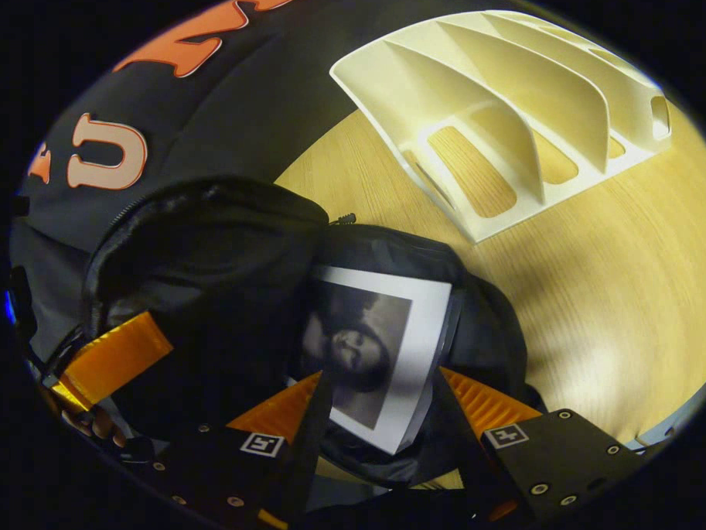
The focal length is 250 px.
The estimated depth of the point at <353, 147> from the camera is 40.7 cm.
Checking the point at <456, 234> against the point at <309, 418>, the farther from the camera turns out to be the point at <456, 234>.
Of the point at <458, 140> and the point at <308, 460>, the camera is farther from the point at <458, 140>.
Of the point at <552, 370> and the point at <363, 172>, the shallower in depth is the point at <552, 370>.
